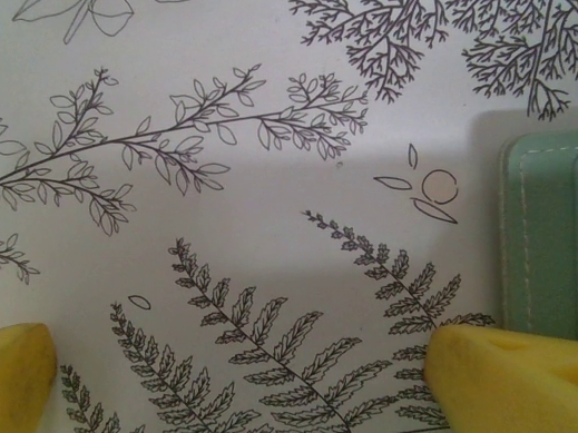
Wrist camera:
The side offset from the fingertips to the grey-green card holder at (x=555, y=236) works out to 5.4 centimetres to the right.
To line the gripper up with the grey-green card holder at (x=555, y=236) in its own frame, it must move 2.7 centimetres up.
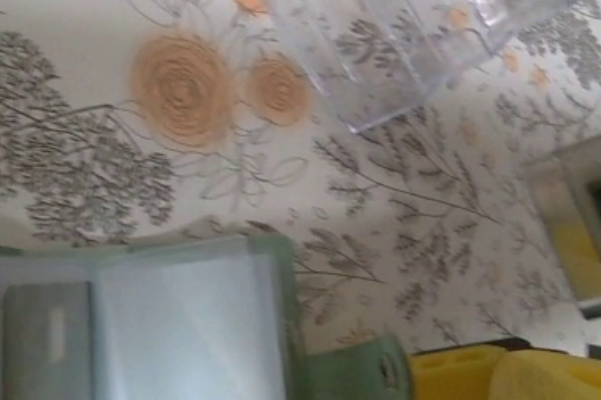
The side offset from the fingertips to the open card holder at (x=111, y=388) works out to 3.0 centimetres to the left.
To line the gripper up with the open card holder at (x=111, y=388) in its own frame, it must move 5.5 centimetres down.
